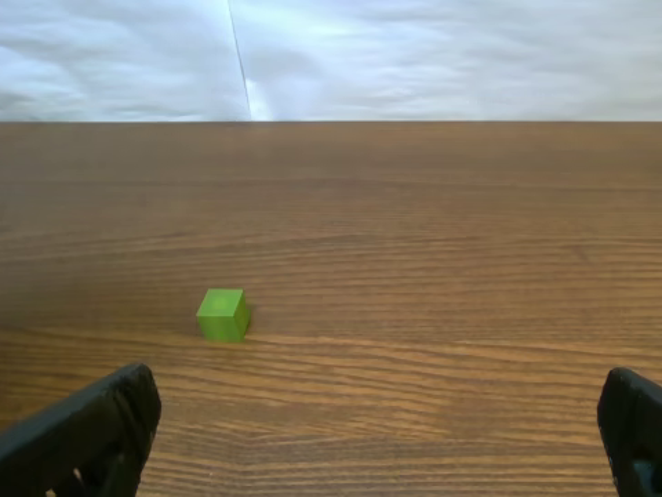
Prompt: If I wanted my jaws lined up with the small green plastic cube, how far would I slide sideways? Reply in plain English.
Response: Approximately 11 centimeters to the left.

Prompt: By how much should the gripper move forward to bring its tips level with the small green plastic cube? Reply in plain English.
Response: The small green plastic cube is 18 centimeters ahead.

